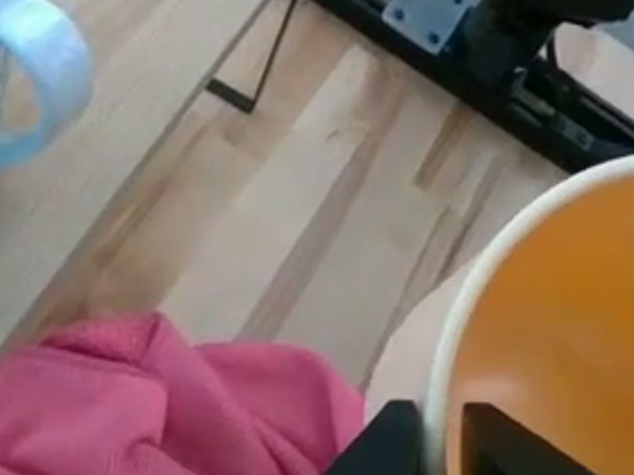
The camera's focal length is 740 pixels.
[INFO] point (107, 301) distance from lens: 40.2 cm
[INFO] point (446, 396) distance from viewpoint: 9.6 cm
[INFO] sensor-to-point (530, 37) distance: 51.5 cm
